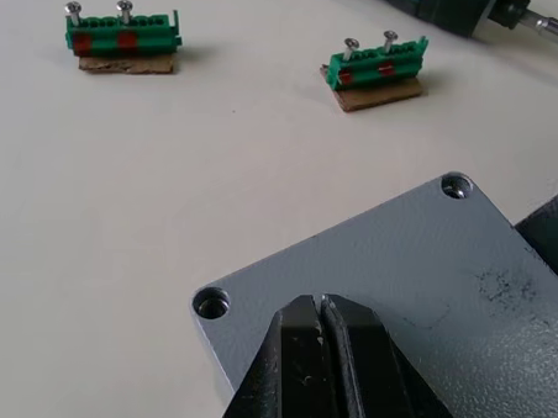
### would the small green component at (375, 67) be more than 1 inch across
no

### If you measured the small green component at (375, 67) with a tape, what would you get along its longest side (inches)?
Probably 1.7 inches.

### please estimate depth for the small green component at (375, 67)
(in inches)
The depth is 8.2 inches.

